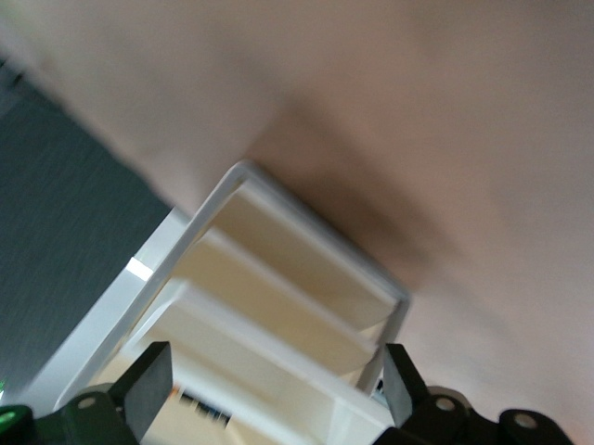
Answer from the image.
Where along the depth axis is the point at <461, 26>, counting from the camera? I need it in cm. It's 16.0 cm away.
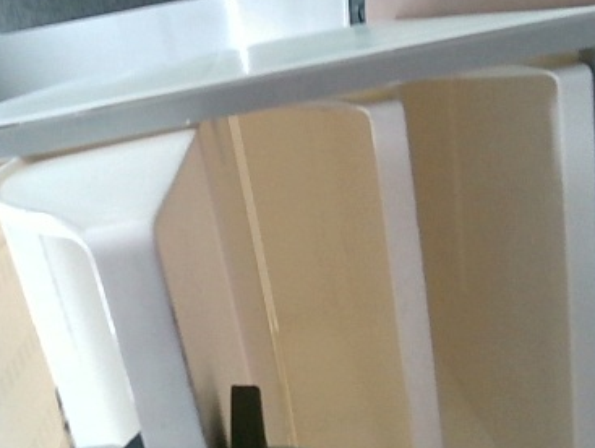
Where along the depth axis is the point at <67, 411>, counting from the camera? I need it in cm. It's 22.6 cm away.
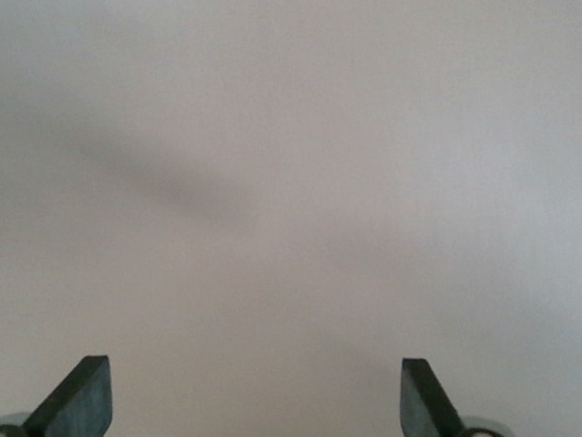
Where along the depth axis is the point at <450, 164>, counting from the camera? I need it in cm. It's 30.6 cm away.
